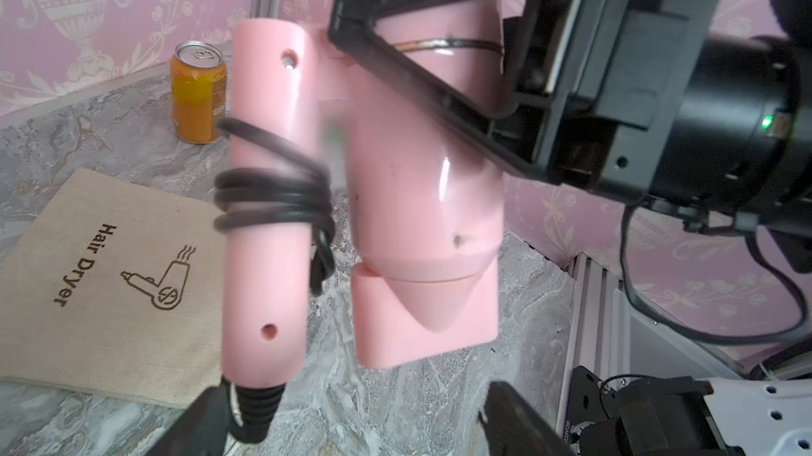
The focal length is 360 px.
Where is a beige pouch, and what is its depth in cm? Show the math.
Position in the image: (68, 280)
Endpoints: (66, 389), (97, 173)
Span in pixels = sqrt((97 - 66)**2 + (389 - 173)**2) = 218 px
Actual span ~ 21.9 cm
Distance from the camera = focal length * actual span / span in pixels = 360 * 21.9 / 218 = 36.2 cm
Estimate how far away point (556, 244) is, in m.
0.649
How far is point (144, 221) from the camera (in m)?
0.409
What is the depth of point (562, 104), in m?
0.100
